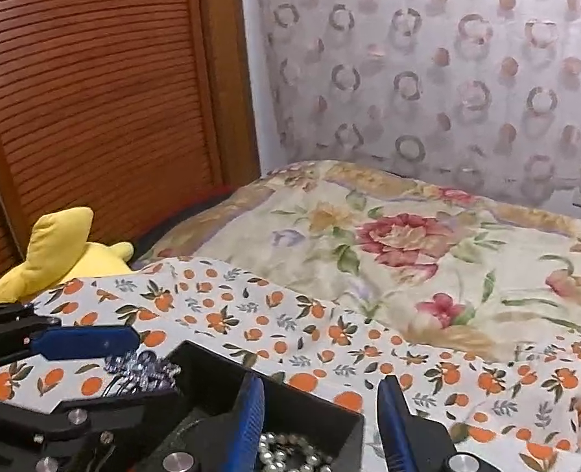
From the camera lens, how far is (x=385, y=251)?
96.3 centimetres

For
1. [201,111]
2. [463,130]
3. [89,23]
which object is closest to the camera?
[89,23]

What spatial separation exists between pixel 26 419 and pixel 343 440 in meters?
0.157

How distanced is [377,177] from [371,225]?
0.974ft

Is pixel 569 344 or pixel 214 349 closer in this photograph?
pixel 214 349

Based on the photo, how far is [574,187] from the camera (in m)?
1.544

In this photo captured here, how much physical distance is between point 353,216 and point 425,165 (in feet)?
3.203

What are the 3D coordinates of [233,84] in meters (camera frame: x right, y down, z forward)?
(-0.303, -0.798, 1.981)

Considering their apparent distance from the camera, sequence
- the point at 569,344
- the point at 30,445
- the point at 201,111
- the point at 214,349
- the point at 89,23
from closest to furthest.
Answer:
the point at 30,445 → the point at 214,349 → the point at 569,344 → the point at 89,23 → the point at 201,111

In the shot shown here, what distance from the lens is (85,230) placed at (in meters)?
0.625

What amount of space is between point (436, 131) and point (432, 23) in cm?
54.7

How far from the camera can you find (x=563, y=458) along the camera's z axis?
0.594ft

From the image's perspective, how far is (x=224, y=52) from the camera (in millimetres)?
1875

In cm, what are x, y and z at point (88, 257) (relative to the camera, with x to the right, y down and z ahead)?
(-35.6, 2.8, 64.1)

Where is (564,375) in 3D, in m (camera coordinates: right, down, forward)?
(0.385, 0.186, 0.440)

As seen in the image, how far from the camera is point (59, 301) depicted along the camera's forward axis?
0.411 meters

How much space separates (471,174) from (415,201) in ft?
2.732

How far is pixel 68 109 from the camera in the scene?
0.824 m

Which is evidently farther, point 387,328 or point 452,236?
point 452,236

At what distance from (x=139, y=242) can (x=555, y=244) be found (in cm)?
112.8

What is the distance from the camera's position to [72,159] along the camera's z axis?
86.4cm

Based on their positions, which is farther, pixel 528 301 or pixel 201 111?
pixel 201 111

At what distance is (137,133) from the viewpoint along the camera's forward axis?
1029mm
